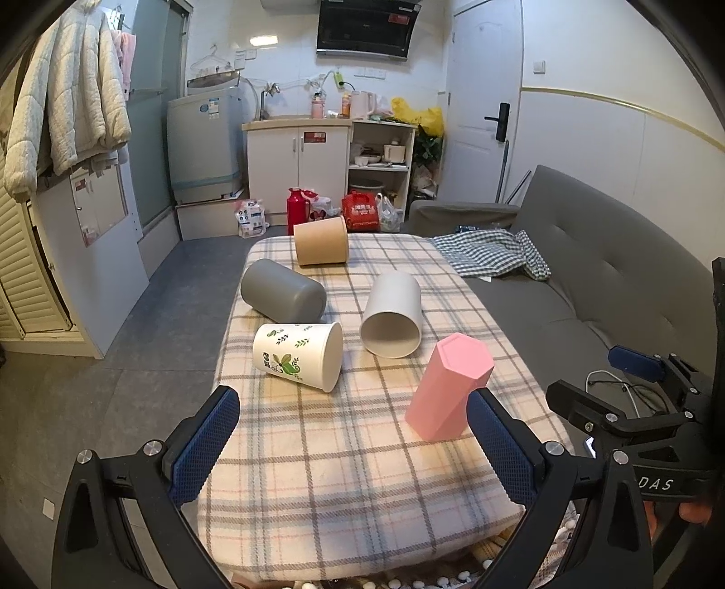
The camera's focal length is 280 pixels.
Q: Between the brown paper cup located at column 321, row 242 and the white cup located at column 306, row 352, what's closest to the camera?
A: the white cup
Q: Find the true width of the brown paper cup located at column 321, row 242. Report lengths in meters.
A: roughly 0.087 meters
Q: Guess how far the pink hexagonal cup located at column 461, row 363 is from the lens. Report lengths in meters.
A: roughly 0.206 meters
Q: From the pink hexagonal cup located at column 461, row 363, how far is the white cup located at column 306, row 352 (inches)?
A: roughly 5.4 inches
